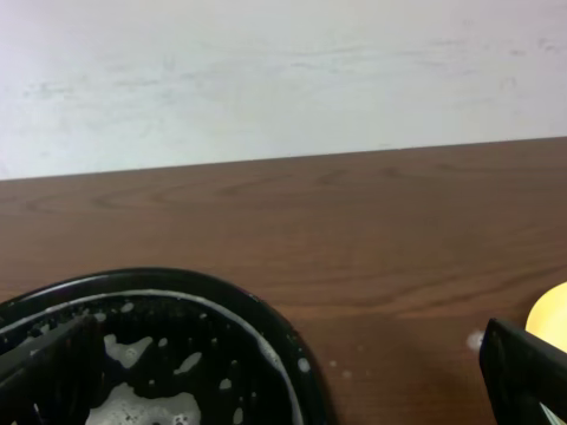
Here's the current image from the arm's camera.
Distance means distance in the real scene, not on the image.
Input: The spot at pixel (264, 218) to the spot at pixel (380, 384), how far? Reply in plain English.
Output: Straight line: 0.249 metres.
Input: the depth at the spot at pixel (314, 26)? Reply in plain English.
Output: Looks like 0.515 metres.
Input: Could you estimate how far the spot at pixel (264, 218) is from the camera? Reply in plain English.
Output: Depth: 0.467 metres.
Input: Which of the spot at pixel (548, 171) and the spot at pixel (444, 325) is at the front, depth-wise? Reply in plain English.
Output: The spot at pixel (444, 325), it seems.
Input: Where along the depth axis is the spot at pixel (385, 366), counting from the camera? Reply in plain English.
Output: Somewhere near 0.274 metres.
